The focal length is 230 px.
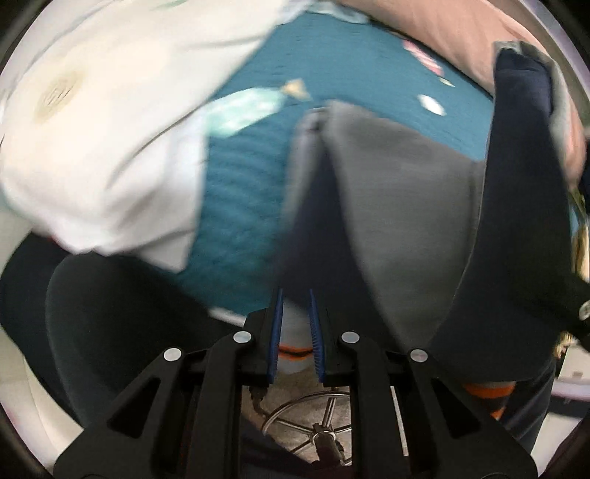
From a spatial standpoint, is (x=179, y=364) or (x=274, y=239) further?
(x=274, y=239)

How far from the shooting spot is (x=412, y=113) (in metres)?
0.247

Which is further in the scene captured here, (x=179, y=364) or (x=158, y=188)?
(x=158, y=188)

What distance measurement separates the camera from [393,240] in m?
0.172

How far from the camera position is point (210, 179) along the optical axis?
7.75 inches

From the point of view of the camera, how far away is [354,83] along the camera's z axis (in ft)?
0.803

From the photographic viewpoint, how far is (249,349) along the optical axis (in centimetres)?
7.1

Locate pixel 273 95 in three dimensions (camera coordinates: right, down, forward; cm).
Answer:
(-2.5, -16.5, 22.4)

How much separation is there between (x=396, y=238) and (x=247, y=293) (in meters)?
0.133

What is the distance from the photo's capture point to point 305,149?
20.1 centimetres

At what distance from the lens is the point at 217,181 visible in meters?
0.198

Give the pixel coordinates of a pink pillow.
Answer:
(435, 41)

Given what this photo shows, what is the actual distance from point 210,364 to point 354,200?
157 mm

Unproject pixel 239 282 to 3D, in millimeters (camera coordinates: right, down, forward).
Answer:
(-48, 38, 187)

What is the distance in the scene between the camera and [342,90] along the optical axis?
239 mm

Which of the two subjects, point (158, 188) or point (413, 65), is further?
point (413, 65)

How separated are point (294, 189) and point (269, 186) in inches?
0.95

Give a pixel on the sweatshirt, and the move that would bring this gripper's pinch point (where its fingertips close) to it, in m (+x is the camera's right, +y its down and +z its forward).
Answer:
(398, 206), offset (0.088, -0.061, 0.045)

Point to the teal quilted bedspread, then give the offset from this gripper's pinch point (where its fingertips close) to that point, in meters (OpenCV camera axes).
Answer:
[240,206], offset (-0.049, -0.062, 0.066)

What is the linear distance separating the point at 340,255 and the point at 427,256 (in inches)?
3.08
